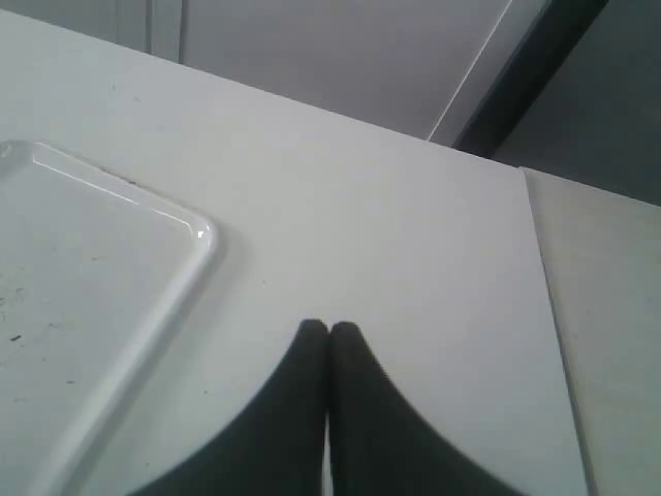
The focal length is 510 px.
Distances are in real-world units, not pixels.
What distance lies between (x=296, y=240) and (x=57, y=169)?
7.96 inches

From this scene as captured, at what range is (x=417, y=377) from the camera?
1.271 ft

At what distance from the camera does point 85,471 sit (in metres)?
0.29

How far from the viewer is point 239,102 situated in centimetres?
53.1

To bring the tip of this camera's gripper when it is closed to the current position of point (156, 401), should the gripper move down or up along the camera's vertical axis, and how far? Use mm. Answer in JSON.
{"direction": "down", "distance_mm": 80}

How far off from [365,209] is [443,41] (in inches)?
20.27

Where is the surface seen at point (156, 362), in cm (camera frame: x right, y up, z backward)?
(-11.6, -9.1, -34.4)

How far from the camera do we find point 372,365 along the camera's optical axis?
0.10 meters

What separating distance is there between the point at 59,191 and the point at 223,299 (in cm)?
15.7

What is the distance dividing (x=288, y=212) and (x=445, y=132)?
640 mm

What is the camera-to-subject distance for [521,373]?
41.4cm

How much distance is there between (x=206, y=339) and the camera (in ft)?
1.19

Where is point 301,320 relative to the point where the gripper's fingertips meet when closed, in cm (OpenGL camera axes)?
(-2.1, -4.1, -27.1)

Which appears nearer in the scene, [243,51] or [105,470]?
[105,470]

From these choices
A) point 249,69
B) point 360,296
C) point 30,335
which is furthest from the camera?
point 249,69

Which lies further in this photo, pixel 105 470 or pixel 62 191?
pixel 62 191

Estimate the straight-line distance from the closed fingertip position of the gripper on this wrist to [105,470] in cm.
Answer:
24.6

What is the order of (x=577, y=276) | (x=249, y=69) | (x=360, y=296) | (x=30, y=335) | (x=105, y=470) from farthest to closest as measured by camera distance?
1. (x=249, y=69)
2. (x=577, y=276)
3. (x=360, y=296)
4. (x=30, y=335)
5. (x=105, y=470)

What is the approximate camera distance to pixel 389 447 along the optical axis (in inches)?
2.74

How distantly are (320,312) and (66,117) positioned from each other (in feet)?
0.94

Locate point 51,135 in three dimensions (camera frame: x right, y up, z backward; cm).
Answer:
(-23.7, 7.8, -44.0)

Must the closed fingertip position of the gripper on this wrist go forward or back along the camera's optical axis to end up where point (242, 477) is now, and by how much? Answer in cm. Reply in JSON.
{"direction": "back", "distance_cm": 6.0}

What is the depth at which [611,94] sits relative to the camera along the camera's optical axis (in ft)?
2.67

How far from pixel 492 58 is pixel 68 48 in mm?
663

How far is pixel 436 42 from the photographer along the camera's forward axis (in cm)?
87.3

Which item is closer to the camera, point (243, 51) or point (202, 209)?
point (202, 209)

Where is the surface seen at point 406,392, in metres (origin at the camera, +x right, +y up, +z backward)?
(0.058, -0.122, -0.378)
